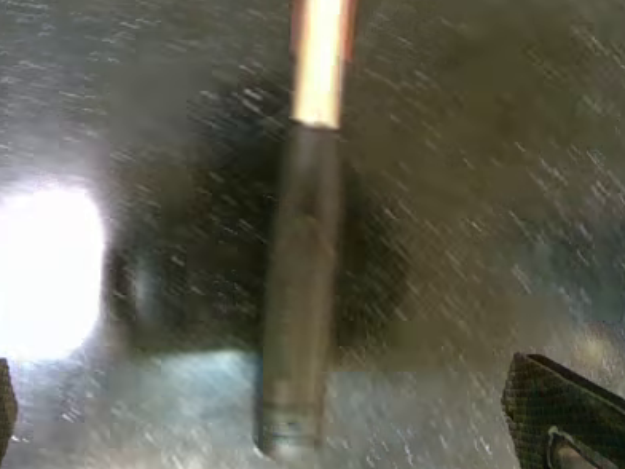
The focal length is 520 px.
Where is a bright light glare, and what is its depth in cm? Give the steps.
Pixel: (37, 267)
Edge pixels: (26, 360), (37, 185)
Size in pixels = √((37 − 26)² + (360 − 185)²) = 175 px
Actual size ≈ 4.5 cm
Depth = focal length × actual size / size in pixels = 520 × 4.5 / 175 = 13.4 cm
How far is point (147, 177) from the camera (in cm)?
12.8
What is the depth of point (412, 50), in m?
0.127
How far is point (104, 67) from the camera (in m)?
0.125
